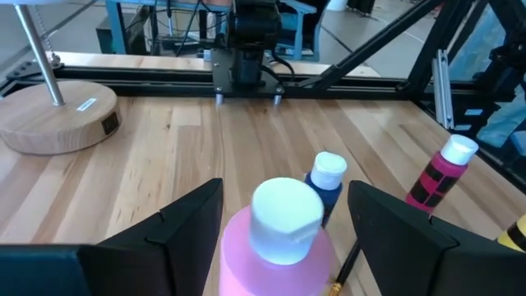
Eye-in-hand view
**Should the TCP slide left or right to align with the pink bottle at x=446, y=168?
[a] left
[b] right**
[b] right

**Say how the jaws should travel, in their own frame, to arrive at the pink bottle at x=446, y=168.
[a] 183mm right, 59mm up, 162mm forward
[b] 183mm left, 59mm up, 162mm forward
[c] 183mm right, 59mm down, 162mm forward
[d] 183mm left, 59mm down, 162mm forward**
[c] 183mm right, 59mm down, 162mm forward

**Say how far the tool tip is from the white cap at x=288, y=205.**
11mm.

